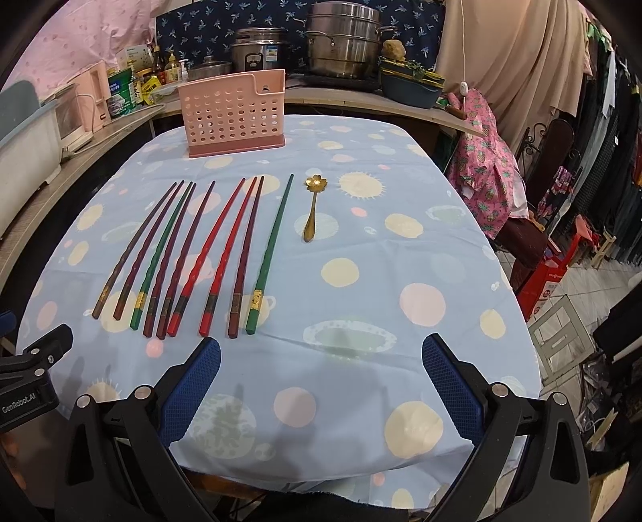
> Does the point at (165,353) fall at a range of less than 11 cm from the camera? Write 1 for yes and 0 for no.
0
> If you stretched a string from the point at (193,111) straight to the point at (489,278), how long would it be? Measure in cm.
It's about 50.8 cm.
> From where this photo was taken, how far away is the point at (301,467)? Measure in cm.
I'd say 12.8 cm.
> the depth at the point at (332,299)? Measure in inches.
I'd say 8.5 in.
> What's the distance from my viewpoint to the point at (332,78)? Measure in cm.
Maybe 69.1 cm.
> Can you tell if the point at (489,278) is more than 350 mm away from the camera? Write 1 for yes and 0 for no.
0
